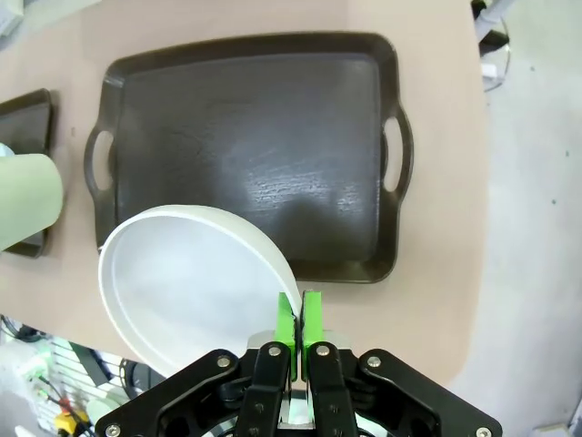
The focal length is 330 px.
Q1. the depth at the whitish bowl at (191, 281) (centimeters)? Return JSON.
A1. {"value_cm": 16.7}

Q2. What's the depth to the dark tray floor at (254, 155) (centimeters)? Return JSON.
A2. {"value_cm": 38.4}

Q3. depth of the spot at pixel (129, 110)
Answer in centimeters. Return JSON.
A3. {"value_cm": 40.3}

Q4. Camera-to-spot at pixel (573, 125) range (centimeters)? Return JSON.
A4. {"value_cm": 110.6}

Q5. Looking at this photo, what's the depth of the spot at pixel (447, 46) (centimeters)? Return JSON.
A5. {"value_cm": 34.1}

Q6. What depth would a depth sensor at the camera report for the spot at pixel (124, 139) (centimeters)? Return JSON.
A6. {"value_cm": 40.7}

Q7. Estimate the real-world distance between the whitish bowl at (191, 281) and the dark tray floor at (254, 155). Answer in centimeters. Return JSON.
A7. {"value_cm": 24.4}

